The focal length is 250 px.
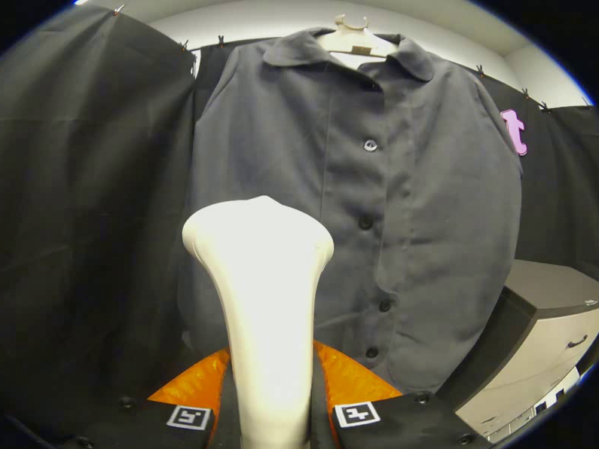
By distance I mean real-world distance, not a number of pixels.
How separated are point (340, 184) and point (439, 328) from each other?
0.248m

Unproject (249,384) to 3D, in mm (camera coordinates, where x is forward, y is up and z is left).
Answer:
(83, -79, 20)

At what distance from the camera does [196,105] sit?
1050 millimetres

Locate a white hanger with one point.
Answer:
[353, 35]

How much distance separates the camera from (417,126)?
10.28 inches

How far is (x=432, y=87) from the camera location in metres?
0.256

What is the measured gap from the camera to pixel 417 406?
5.4 cm

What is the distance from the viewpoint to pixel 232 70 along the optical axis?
10.85 inches

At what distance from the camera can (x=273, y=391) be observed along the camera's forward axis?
0.080 m

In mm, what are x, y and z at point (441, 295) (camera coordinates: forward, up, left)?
(261, -96, -181)

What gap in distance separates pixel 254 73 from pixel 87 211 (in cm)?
62.0

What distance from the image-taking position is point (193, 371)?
88mm

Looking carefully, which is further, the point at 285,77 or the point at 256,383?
the point at 285,77

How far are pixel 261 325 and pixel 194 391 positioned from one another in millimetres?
47

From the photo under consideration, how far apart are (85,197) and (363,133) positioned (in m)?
0.712

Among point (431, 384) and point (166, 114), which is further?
point (166, 114)

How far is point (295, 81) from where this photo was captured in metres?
0.272

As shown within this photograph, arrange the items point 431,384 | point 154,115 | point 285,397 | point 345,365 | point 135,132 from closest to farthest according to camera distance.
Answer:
point 285,397 < point 345,365 < point 431,384 < point 135,132 < point 154,115

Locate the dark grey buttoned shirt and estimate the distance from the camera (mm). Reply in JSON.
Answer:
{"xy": [389, 212], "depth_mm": 265}
